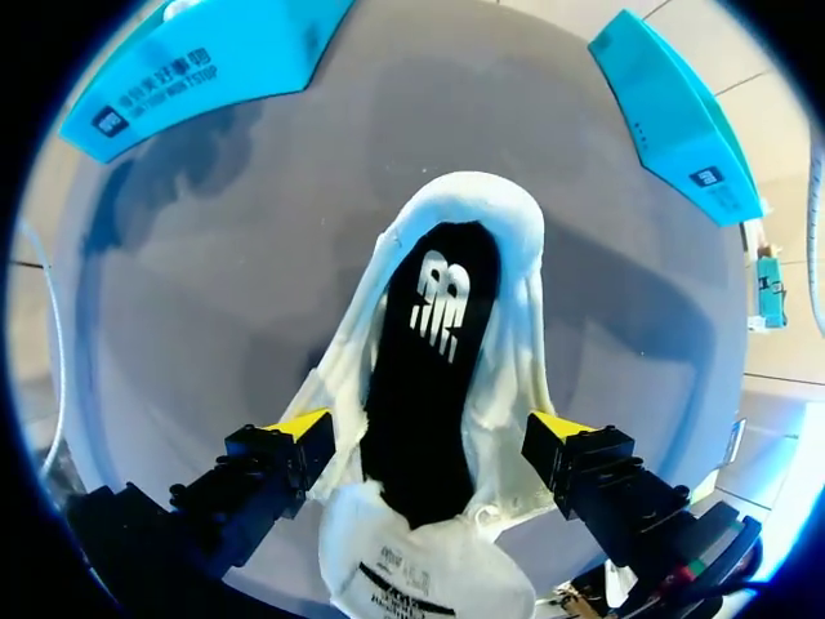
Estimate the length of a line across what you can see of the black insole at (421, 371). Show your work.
True size ≈ 5.6 cm
Edges: (374, 366), (471, 378)
Size in the image = √((471 - 374)² + (378 - 366)²) = 98 px
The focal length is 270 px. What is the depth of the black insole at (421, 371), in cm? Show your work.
Depth = focal length · true size / size in the image = 270 · 5.6 / 98 = 15.4 cm
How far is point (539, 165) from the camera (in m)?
0.21
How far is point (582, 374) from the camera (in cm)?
21.7
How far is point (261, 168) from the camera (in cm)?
16.3
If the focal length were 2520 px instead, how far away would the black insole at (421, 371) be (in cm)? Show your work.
Depth = focal length · true size / size in the image = 2520 · 5.6 / 98 = 144.0 cm
